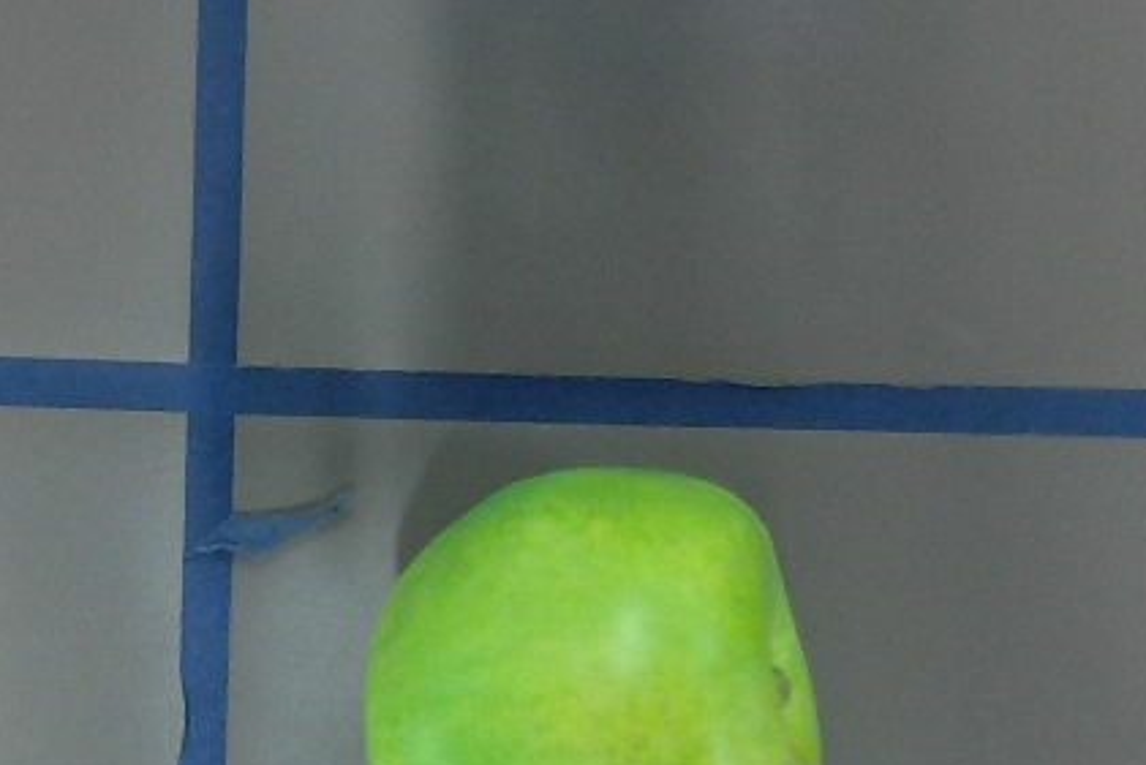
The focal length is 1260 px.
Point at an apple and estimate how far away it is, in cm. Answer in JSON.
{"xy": [592, 717], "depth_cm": 18.3}
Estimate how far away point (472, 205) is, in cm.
25.8
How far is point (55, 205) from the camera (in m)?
0.257
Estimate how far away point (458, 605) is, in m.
0.197
